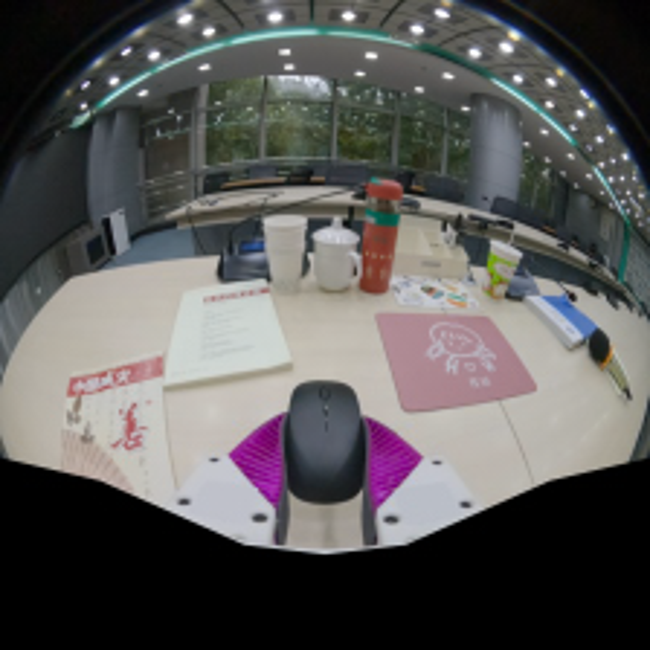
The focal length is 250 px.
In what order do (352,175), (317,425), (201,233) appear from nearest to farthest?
1. (317,425)
2. (201,233)
3. (352,175)

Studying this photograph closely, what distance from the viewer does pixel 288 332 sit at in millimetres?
399

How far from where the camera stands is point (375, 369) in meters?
0.339

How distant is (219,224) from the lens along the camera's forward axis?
1715 mm

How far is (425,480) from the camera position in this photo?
0.080 m

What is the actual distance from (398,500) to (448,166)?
634.0 cm

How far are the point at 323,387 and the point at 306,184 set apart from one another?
9.008 feet

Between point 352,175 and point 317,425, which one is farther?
point 352,175

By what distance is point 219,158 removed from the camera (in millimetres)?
3840

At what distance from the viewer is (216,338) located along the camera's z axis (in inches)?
14.21

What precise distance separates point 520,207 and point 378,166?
2991mm

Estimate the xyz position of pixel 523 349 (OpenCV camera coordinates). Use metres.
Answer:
(0.384, 0.049, 0.377)

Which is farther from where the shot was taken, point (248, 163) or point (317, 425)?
point (248, 163)

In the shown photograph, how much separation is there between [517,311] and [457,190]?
10.086 ft

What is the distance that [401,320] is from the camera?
0.435 m

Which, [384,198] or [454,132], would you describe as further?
[454,132]

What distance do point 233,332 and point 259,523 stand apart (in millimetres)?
343

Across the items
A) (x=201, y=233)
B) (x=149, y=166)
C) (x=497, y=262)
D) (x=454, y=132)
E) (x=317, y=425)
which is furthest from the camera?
(x=454, y=132)

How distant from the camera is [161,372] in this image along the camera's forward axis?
302mm

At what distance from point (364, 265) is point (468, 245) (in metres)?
1.956

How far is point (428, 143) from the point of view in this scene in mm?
4118

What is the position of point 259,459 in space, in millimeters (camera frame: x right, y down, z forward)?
(-28, 58, 95)

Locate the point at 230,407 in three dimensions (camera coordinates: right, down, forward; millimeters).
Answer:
(-113, 99, 276)
